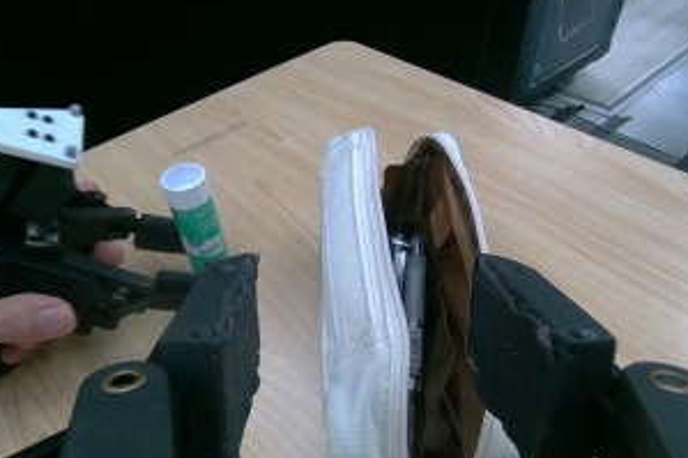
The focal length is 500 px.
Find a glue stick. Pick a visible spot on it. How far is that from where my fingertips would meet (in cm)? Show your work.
Where the fingertips would meet: pixel (362, 291), depth: about 11.2 cm
Glue stick: pixel (182, 182), depth: about 27.3 cm
Ahead = object depth - fingertip depth = 27.3 - 11.2 = 16.1 cm
Right of the fingertips: about -8.6 cm
Down from the fingertips: about -5.0 cm
Distance = sqrt(ahead^2 + right^2 + down^2) = sqrt(16.1^2 + (-8.6)^2 + (-5.0)^2) = 18.9 cm
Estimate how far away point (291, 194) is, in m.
0.409
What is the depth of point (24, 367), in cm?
31.2
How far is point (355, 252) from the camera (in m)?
0.206
